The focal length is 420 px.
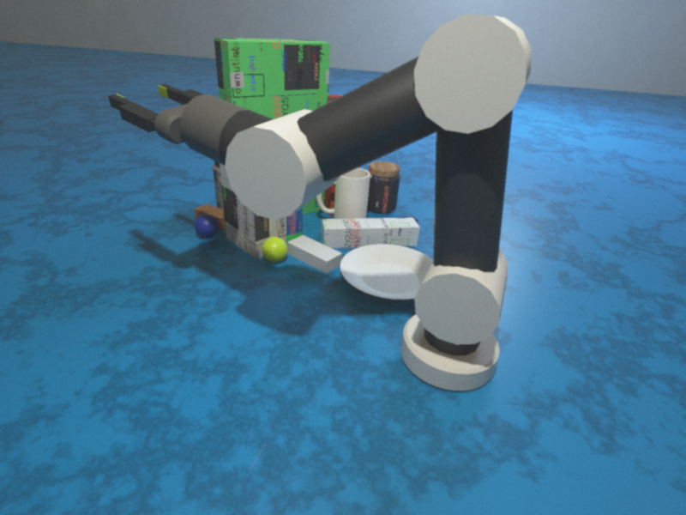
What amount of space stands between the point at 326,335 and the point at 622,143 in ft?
5.303

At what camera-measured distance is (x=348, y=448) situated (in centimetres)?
41.8

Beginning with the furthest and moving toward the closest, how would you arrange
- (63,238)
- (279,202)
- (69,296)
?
(63,238)
(69,296)
(279,202)

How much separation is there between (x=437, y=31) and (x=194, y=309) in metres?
0.463

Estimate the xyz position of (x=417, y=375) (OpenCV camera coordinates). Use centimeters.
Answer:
(8.9, 14.2, 50.2)

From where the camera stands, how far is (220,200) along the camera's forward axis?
34.03 inches

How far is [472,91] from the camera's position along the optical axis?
34.4 centimetres

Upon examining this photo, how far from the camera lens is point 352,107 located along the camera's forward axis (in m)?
0.381

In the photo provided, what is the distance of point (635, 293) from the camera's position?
0.697 metres

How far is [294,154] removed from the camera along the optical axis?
37.4 centimetres

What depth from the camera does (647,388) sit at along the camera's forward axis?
1.680ft

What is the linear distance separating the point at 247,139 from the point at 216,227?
0.406m

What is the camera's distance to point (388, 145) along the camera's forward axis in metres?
0.393

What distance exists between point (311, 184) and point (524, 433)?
0.343m

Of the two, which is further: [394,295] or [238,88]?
[238,88]

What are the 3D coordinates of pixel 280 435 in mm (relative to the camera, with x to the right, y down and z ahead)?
(-63, 182, 426)

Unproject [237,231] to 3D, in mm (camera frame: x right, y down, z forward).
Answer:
(-186, -46, 738)

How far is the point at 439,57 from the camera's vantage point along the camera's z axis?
0.343 m

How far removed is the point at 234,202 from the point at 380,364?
1.237ft

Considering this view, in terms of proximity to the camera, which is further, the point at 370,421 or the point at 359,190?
the point at 359,190

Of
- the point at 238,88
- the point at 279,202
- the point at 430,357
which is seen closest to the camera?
the point at 279,202

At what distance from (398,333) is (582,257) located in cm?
45.0
